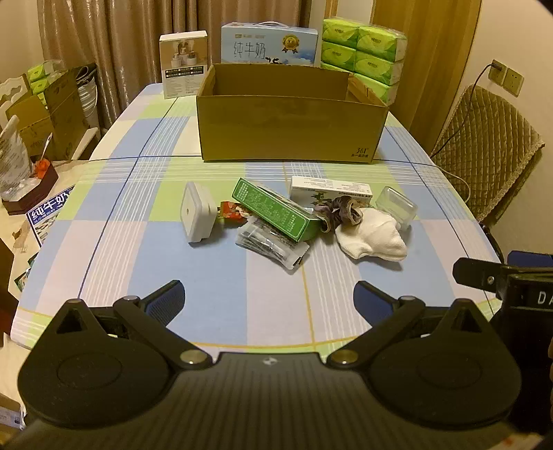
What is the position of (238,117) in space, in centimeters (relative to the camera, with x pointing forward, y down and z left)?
(39.3, -16.7, 5.0)

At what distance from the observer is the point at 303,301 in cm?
28.6

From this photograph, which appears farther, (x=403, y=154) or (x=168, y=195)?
(x=403, y=154)

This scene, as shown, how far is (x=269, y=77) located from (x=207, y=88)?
0.18 meters

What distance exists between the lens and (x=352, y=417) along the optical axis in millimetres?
39

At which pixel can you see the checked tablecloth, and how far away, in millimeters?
(214, 312), 269 millimeters

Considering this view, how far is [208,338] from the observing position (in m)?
0.25

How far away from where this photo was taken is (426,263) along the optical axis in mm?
329

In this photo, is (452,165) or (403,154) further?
(452,165)

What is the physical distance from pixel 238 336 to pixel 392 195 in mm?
255

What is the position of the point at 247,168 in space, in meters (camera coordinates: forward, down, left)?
(0.452, -0.092, 0.038)

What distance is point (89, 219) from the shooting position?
13.39 inches

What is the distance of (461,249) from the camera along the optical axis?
349 mm

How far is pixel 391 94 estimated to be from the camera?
0.68 metres

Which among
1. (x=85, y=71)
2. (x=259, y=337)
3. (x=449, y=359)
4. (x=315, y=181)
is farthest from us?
(x=85, y=71)

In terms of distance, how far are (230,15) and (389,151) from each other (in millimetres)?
1303

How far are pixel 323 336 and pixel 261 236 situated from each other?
0.463ft

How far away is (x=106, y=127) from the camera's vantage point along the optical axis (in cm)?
148.5

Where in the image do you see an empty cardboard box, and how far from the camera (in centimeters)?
[290, 130], 42.0 centimeters
